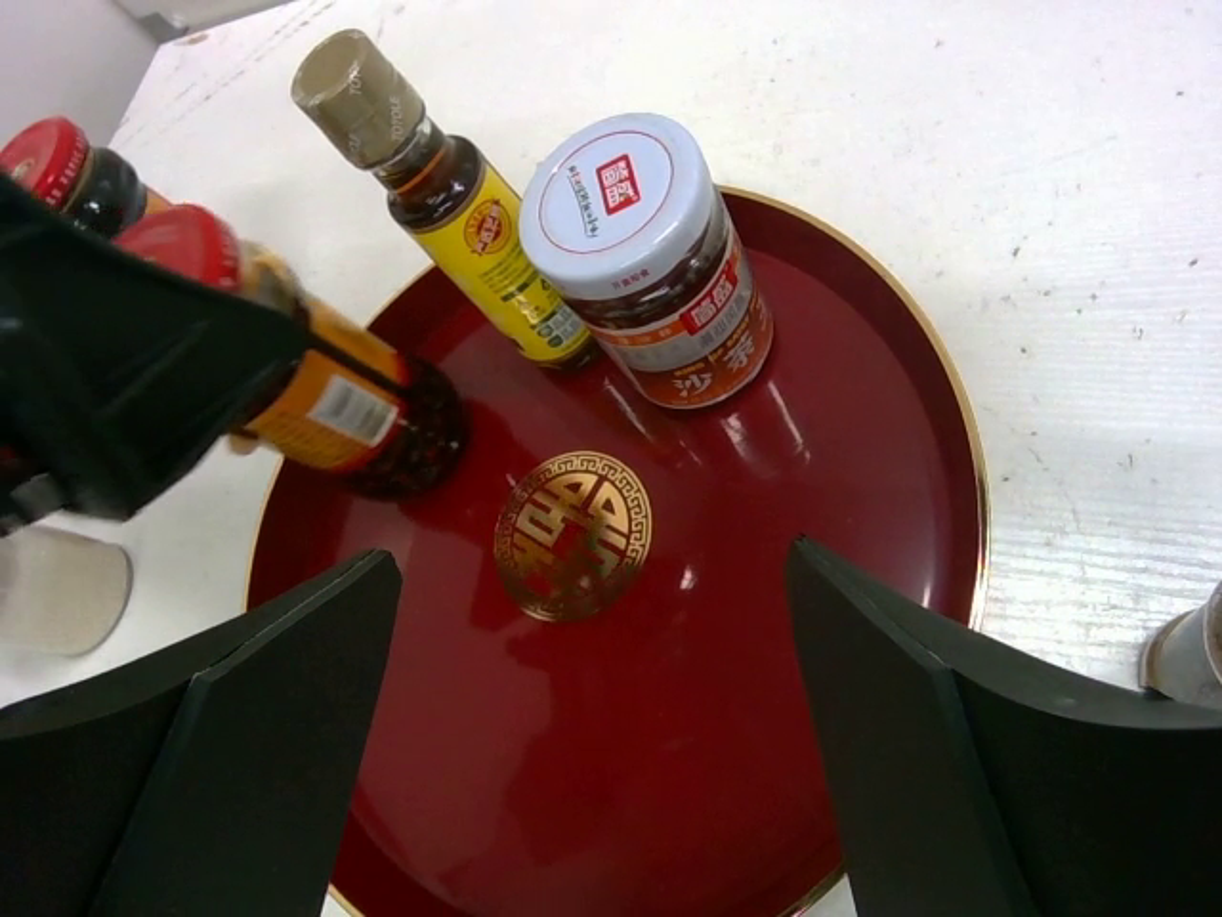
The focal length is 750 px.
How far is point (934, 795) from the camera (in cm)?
8.0
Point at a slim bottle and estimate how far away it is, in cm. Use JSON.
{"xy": [447, 195], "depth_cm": 24.0}
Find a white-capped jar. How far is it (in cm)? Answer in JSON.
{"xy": [631, 234], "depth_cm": 21.7}
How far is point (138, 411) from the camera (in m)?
0.186
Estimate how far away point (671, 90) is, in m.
0.372
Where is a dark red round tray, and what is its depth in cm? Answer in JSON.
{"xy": [613, 763], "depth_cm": 26.3}
